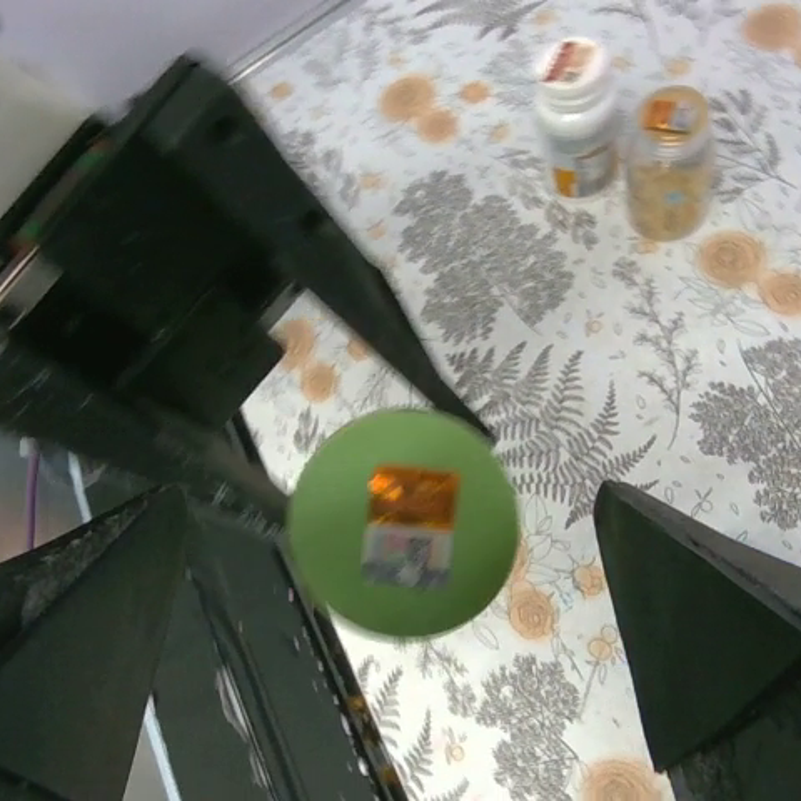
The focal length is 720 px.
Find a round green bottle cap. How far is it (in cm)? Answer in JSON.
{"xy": [404, 563], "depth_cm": 15.2}
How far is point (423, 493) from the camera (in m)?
0.15
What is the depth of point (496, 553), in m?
0.15
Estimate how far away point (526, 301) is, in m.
0.49
